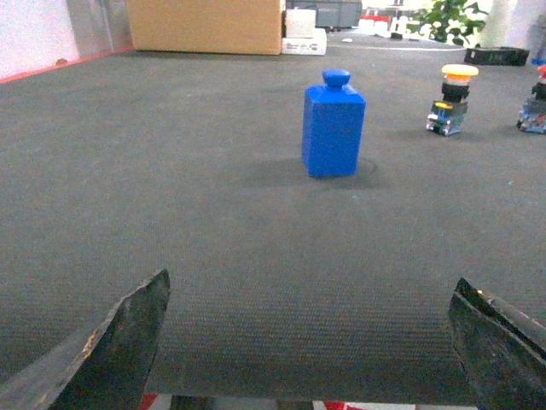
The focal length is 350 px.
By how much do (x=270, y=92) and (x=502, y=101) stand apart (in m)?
0.41

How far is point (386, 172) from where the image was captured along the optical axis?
1.116 ft

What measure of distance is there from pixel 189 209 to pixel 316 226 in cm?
10.3

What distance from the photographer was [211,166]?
1.132ft

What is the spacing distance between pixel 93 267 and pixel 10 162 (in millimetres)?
214

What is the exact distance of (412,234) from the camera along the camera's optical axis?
10.03 inches

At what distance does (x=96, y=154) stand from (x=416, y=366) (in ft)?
1.17

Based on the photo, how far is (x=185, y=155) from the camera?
0.37 metres

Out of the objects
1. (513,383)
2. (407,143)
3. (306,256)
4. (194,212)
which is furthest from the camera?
(407,143)

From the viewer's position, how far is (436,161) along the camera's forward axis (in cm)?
36.8

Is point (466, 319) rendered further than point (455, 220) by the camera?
No

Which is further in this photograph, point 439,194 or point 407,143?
point 407,143

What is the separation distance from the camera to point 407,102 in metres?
0.59

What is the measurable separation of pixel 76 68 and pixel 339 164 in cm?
77.4

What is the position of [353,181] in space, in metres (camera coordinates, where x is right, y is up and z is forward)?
(0.068, 0.030, 0.324)

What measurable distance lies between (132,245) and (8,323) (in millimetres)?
78

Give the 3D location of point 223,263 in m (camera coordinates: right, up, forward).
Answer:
(-0.038, -0.033, 0.225)

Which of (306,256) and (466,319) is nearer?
(466,319)

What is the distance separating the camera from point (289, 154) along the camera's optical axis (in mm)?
377

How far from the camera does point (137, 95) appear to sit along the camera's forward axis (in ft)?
1.96

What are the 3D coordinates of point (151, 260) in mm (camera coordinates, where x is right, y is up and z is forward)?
(-86, -31, 226)

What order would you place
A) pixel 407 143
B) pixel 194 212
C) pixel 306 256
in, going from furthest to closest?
pixel 407 143 → pixel 194 212 → pixel 306 256

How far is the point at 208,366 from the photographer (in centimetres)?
18.4
